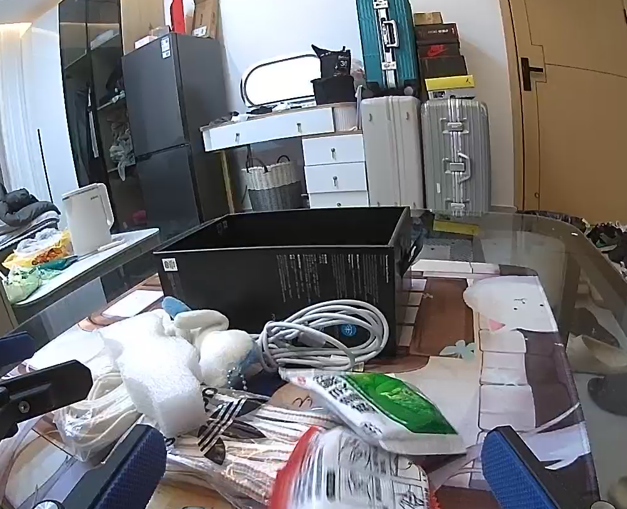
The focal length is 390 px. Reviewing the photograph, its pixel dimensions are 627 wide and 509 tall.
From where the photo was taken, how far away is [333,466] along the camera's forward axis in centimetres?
11.6

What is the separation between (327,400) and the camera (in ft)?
0.519

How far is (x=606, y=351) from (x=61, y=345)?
46.2 cm

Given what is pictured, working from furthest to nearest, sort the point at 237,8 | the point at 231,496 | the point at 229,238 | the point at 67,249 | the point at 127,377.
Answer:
the point at 237,8, the point at 67,249, the point at 229,238, the point at 127,377, the point at 231,496

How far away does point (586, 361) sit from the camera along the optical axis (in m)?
0.201

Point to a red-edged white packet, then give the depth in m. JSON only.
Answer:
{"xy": [356, 503], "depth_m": 0.102}

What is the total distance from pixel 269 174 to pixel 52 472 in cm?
213.8

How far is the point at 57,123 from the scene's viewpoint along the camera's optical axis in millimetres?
2648

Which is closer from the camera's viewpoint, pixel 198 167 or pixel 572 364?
pixel 572 364

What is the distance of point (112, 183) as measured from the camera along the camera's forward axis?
2.711 meters

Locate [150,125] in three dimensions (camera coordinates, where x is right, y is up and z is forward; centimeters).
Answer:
(-108.9, 91.3, 234.4)

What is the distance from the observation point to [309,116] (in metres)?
2.021

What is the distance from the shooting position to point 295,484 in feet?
0.371

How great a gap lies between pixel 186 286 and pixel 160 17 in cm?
304.0

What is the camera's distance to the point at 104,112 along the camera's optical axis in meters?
2.543

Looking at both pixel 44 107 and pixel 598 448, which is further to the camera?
pixel 44 107

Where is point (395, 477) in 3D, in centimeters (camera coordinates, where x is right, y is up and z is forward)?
(2.9, -7.9, 11.8)

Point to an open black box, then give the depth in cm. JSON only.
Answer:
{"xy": [288, 266], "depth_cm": 23.7}

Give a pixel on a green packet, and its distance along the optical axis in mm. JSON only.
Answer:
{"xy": [382, 396], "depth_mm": 161}

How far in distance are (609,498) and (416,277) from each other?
0.269m
